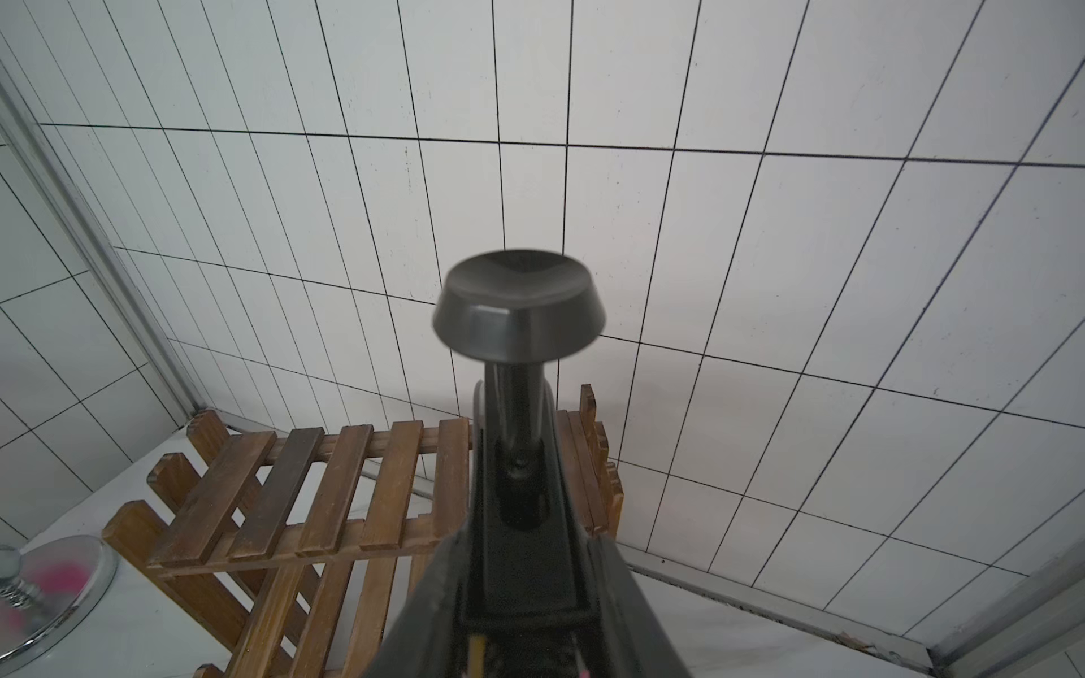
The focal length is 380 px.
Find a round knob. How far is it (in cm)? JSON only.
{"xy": [517, 304], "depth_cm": 7.3}
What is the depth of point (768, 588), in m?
0.474
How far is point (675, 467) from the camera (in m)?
0.427
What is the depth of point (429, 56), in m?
0.297
